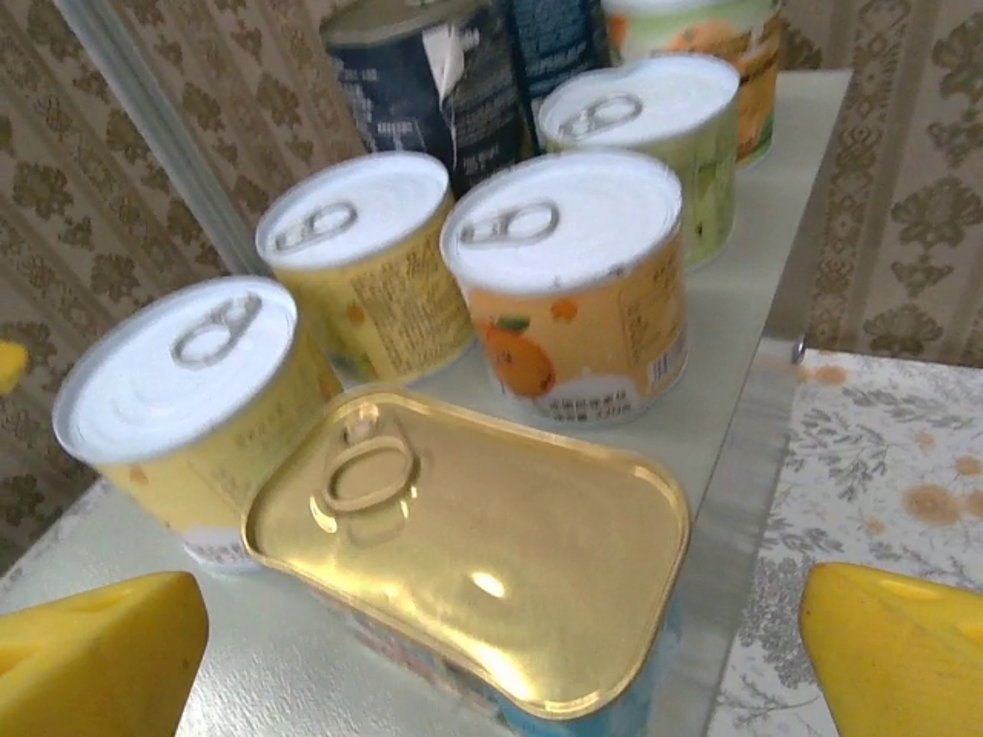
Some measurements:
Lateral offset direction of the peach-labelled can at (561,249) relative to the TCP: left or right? right
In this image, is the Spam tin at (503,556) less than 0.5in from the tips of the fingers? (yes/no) no
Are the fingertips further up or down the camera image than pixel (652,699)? up
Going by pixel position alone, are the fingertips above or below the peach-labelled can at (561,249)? below
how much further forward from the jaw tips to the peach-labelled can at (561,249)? 4.0in
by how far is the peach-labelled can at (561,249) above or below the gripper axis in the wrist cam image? 1.2in up
